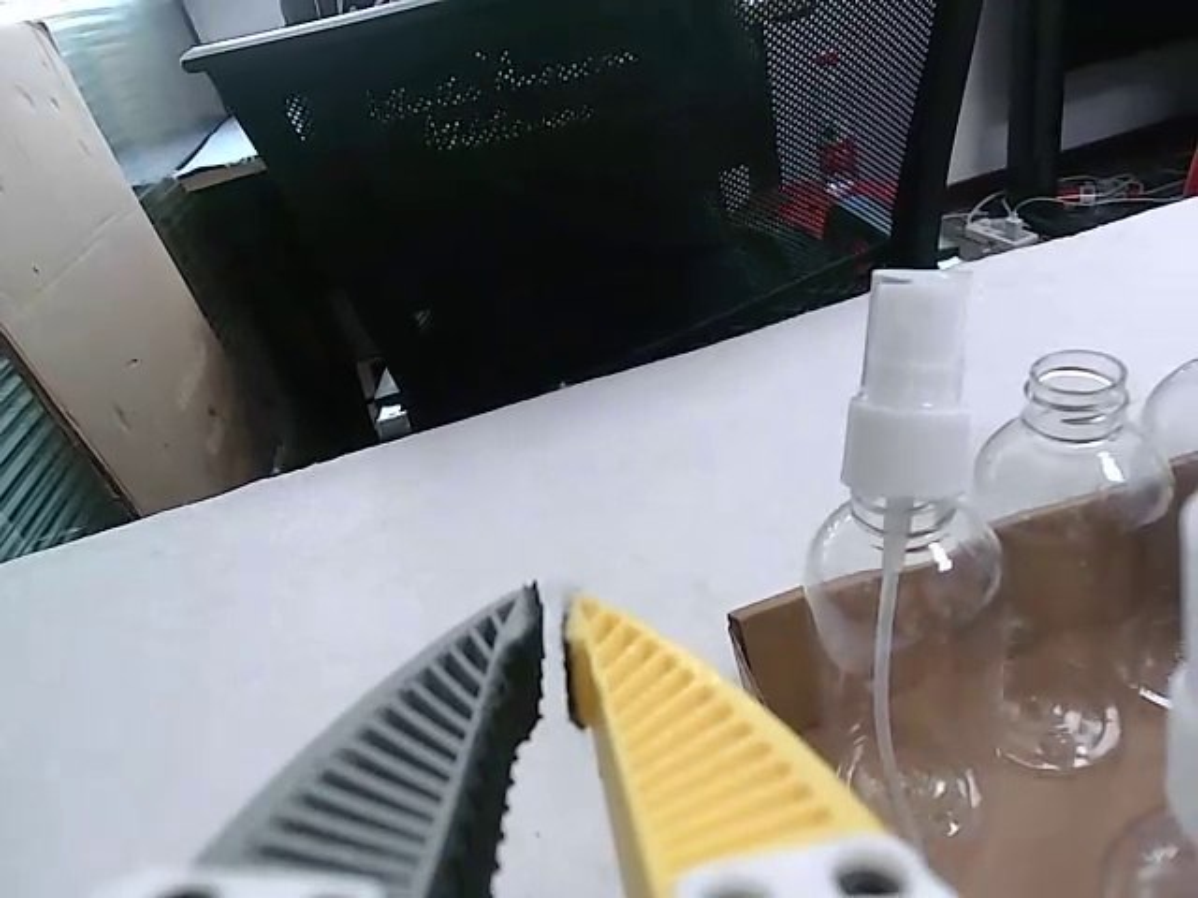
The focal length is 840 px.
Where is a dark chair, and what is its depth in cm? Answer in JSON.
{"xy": [562, 204], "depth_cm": 60.4}
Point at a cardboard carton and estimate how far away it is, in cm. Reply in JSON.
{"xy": [73, 300], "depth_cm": 107.6}
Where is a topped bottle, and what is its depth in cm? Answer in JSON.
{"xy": [903, 564], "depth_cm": 17.5}
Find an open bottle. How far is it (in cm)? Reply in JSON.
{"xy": [1073, 564], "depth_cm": 20.4}
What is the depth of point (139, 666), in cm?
36.8
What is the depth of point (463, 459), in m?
0.439
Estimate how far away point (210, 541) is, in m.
0.435
